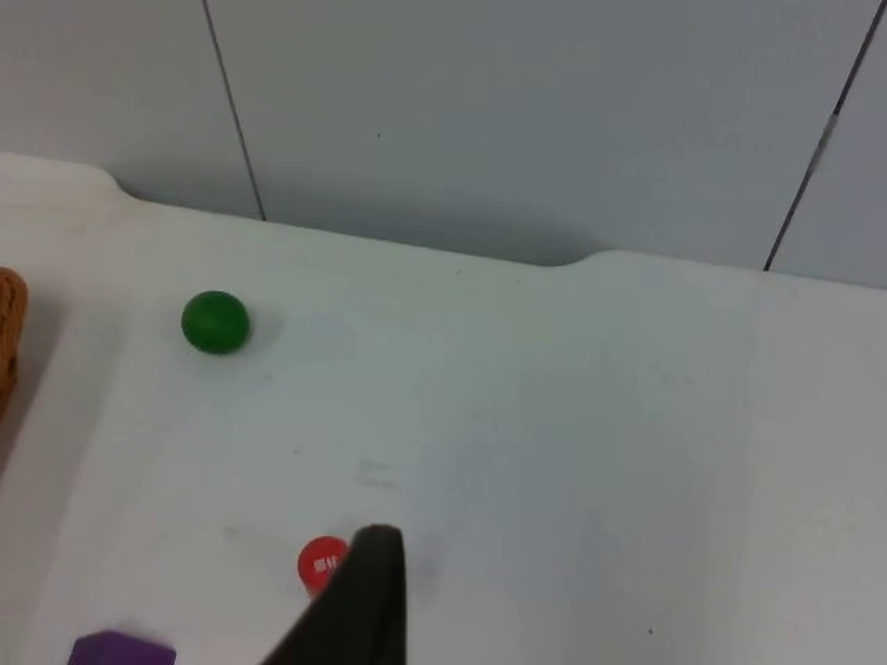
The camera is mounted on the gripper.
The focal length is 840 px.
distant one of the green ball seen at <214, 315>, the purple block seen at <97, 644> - The green ball
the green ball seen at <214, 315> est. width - 4 centimetres
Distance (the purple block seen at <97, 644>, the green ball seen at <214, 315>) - 22 centimetres
